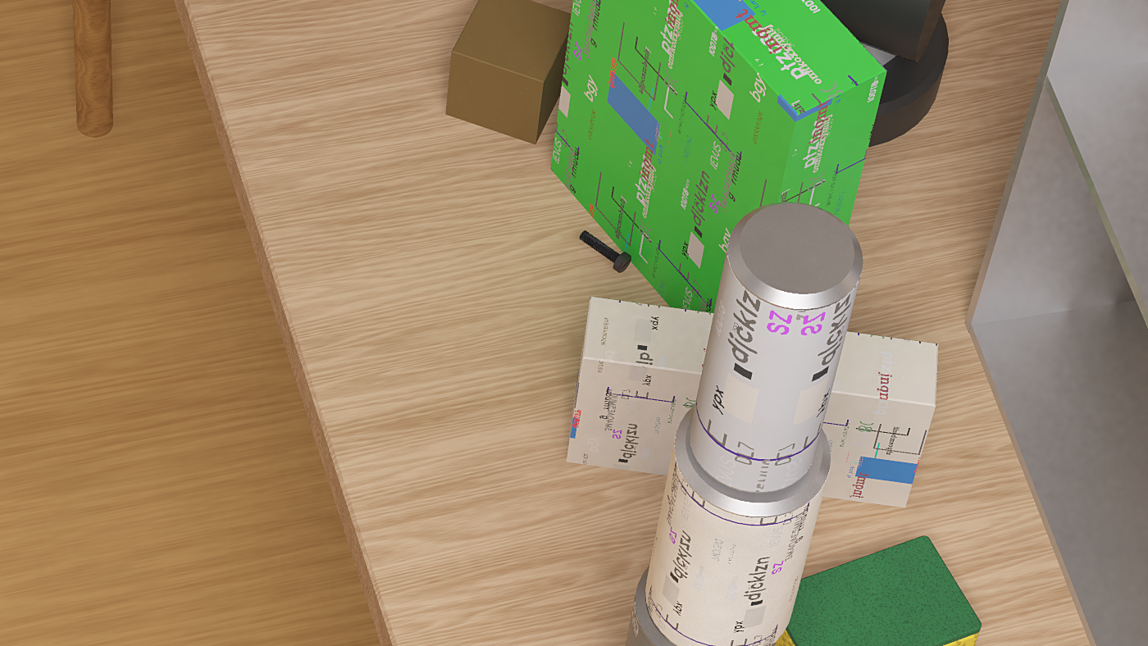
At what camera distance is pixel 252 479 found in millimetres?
2515

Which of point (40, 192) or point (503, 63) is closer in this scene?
point (503, 63)

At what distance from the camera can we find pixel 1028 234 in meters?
1.795

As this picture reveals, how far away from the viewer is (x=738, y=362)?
1373mm

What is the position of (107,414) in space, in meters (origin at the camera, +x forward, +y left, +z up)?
(2.538, 0.341, -0.067)

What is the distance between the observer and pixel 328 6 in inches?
76.94

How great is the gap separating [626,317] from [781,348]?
14.78 inches

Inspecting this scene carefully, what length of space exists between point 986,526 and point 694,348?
0.188 meters

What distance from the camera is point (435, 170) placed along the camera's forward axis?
6.198 ft

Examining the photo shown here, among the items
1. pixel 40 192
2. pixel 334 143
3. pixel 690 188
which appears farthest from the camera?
pixel 40 192

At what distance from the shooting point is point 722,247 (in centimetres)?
176.7

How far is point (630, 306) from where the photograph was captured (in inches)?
68.12

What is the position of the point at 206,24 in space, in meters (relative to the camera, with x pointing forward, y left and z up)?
(1.938, 0.205, 0.167)

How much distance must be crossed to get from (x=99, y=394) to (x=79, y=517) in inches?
4.29

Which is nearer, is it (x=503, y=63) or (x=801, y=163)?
(x=801, y=163)

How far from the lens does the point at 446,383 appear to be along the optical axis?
1804mm

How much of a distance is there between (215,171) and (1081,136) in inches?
44.99
